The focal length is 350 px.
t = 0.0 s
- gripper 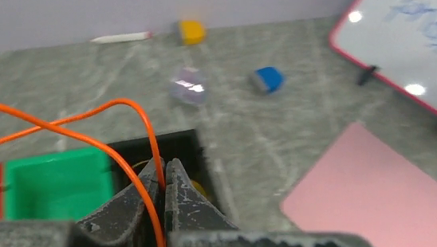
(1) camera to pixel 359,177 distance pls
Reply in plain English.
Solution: Looking through the camera, pixel 359,177 is about 21.5 in away.
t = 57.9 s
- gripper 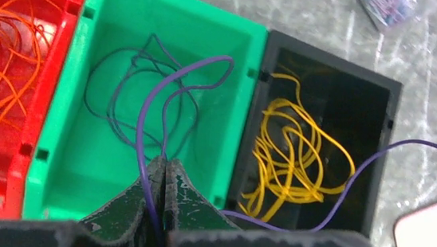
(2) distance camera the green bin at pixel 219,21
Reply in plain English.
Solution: The camera sees the green bin at pixel 219,21 at a depth of 9.1 in.
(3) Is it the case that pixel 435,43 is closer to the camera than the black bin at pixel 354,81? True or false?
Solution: false
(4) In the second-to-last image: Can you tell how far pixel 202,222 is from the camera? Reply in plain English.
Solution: In camera coordinates, pixel 202,222 has a depth of 3.1 in.
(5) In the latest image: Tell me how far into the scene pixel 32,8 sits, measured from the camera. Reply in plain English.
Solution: From where the picture was taken, pixel 32,8 is about 10.0 in away.
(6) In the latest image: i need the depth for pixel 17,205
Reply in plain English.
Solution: Relative to the camera, pixel 17,205 sits at a depth of 8.0 in.
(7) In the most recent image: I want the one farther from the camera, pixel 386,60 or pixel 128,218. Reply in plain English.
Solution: Depth comparison of pixel 386,60 and pixel 128,218: the farther is pixel 386,60.
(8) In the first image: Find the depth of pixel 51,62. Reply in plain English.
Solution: Pixel 51,62 is at a depth of 22.3 in.
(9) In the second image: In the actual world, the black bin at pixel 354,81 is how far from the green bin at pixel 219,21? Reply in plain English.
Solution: Straight-line distance, the black bin at pixel 354,81 to the green bin at pixel 219,21: 4.6 in.
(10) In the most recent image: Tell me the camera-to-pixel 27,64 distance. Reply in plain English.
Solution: Seen from the camera, pixel 27,64 lies at a depth of 10.0 in.
